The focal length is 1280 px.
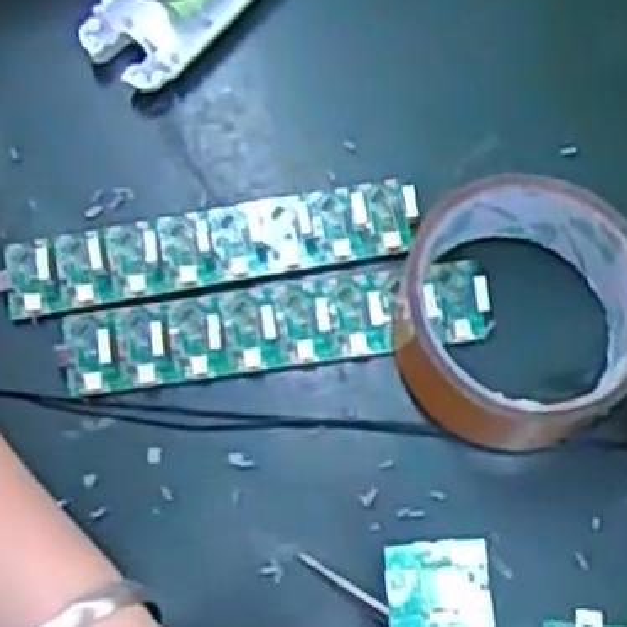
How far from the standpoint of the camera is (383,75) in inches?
20.40

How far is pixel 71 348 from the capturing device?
48.6 centimetres

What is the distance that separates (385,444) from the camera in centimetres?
47.4

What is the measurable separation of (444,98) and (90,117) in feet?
0.467

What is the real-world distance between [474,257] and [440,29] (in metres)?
0.103

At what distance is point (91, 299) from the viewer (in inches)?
19.24

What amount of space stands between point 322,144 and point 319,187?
0.022m

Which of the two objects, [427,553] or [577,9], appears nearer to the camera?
[427,553]

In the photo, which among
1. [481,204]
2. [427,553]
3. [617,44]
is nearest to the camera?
[427,553]

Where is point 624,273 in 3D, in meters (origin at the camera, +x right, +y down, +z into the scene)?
(0.113, -0.014, 0.461)

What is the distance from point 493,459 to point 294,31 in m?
0.192

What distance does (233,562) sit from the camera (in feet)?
1.519

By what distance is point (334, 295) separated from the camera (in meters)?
0.480

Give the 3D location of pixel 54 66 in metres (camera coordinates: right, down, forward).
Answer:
(-0.105, -0.101, 0.522)

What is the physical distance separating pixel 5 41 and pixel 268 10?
0.108m

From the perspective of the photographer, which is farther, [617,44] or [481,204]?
[617,44]

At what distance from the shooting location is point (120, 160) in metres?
0.509

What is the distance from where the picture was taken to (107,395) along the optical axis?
48.2cm

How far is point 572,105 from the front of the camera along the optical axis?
0.499 metres

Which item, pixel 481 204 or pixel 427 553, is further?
pixel 481 204

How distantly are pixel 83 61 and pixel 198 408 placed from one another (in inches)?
5.95

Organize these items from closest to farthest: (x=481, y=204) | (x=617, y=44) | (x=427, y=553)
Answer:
(x=427, y=553)
(x=481, y=204)
(x=617, y=44)

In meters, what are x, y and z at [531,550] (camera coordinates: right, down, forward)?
(0.077, 0.083, 0.461)
